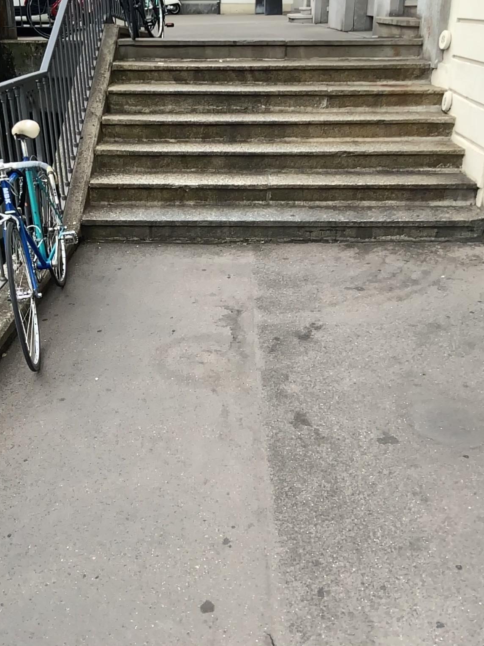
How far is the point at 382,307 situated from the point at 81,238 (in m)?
2.25

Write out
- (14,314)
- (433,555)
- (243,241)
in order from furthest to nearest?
(243,241), (14,314), (433,555)

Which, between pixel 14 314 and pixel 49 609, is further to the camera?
pixel 14 314

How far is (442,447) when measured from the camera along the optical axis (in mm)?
2566

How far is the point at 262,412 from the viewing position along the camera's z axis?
2785 mm

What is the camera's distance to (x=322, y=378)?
303cm

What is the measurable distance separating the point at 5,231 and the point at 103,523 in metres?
1.51

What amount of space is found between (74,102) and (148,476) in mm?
3115

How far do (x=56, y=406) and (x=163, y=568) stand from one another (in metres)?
1.01

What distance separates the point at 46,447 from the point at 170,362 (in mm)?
796

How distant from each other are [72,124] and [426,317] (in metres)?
2.68

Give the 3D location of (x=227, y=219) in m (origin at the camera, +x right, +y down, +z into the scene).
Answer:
(-0.11, -0.74, 4.79)

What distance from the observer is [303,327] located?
3.48 meters

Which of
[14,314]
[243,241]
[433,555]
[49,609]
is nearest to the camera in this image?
[49,609]

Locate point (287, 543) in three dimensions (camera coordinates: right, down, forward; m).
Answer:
(0.14, 0.69, 2.13)

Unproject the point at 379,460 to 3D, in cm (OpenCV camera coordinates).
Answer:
(50, 50, 250)

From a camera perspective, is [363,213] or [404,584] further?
[363,213]

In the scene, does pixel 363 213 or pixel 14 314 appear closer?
pixel 14 314

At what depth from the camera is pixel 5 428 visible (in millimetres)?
2635

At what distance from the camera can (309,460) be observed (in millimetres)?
2502

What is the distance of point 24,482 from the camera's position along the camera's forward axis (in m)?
2.35

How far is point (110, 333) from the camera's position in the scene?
3.42m

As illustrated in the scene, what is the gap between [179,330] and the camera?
3462 millimetres
